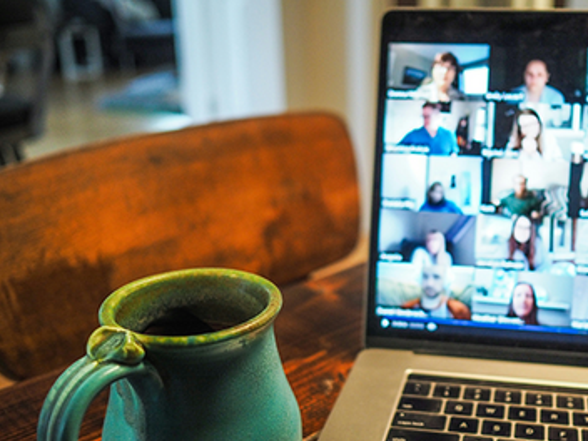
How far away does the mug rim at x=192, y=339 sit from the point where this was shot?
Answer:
~17.4 inches
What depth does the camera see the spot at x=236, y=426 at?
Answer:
~18.3 inches
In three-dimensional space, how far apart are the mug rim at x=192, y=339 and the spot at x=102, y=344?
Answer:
~1.5 inches
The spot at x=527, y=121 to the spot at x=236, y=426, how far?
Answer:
~10.1 inches
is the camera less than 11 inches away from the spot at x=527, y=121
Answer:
no
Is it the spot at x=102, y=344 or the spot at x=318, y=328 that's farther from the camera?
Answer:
the spot at x=318, y=328
